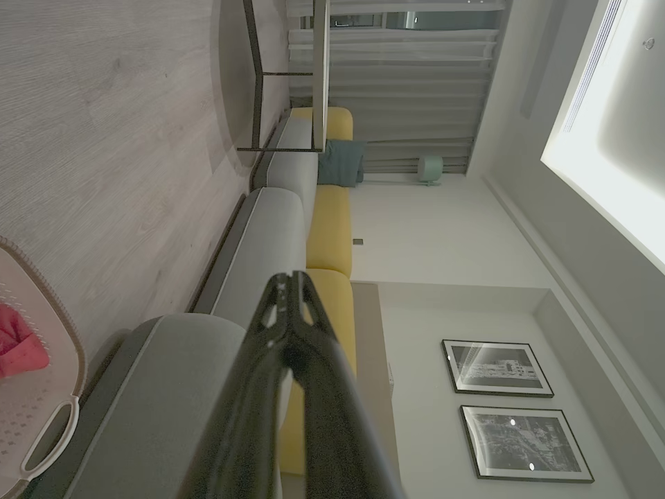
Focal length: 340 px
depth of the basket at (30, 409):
0.42 meters
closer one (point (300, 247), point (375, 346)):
Point (300, 247)
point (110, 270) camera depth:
0.74 meters
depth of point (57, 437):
0.41 meters
